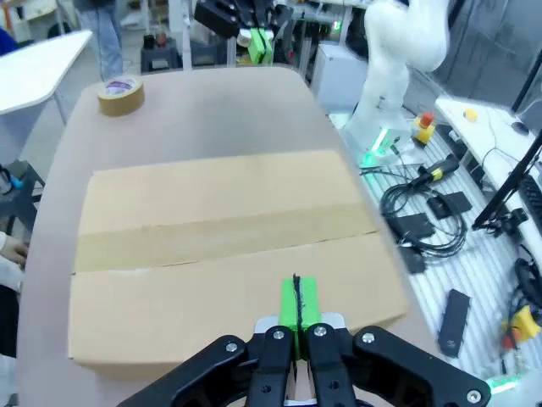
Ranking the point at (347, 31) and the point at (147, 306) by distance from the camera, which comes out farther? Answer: the point at (347, 31)
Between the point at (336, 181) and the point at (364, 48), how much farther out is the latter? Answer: 146.1 cm
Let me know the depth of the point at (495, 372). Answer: 44.3 cm
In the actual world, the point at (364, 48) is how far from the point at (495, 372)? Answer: 202.5 cm
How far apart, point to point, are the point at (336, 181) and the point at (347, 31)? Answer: 218.7 cm
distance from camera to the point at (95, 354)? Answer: 23.2 cm
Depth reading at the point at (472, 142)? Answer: 83.9 cm
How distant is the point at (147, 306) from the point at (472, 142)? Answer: 102.1 cm
